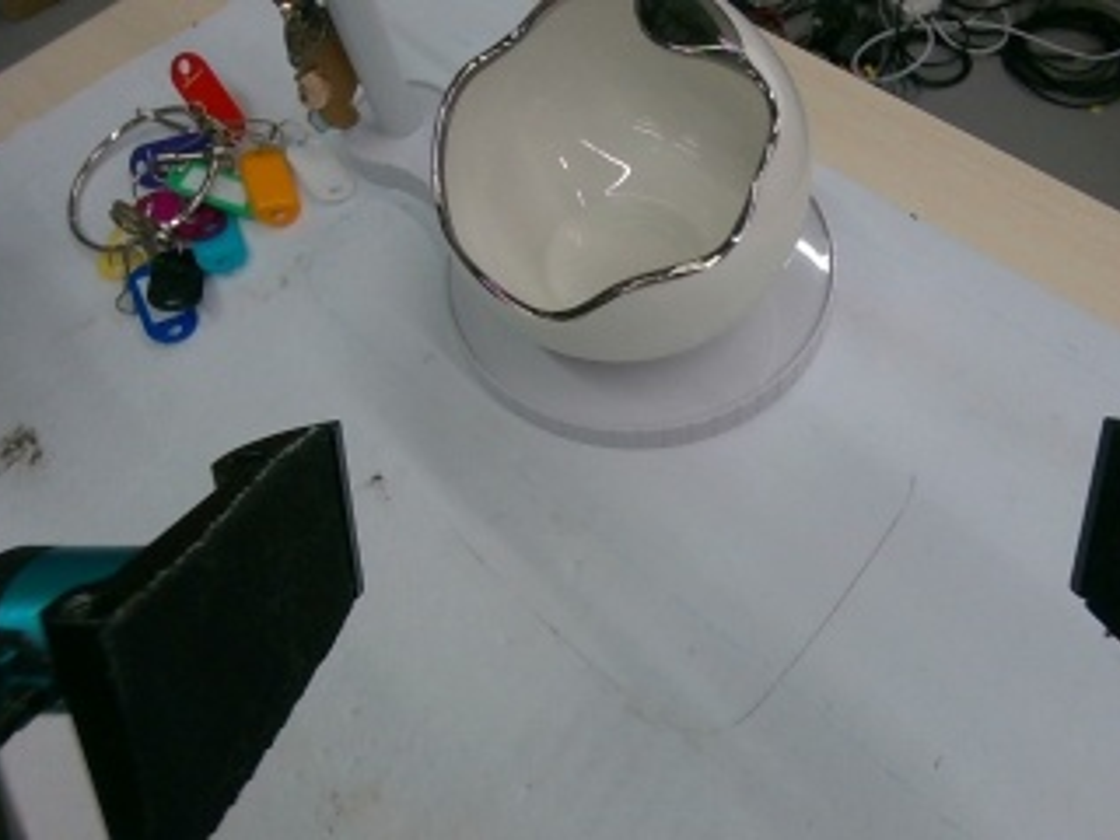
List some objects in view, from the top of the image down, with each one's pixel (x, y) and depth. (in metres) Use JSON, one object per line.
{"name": "colorful key tag ring", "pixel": [194, 78], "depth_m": 0.379}
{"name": "white ceramic bowl", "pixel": [624, 180], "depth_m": 0.321}
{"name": "colorful key tag ring", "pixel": [225, 253], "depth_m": 0.350}
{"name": "colorful key tag ring", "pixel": [162, 330], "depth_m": 0.334}
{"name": "clear round plastic base", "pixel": [701, 393], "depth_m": 0.297}

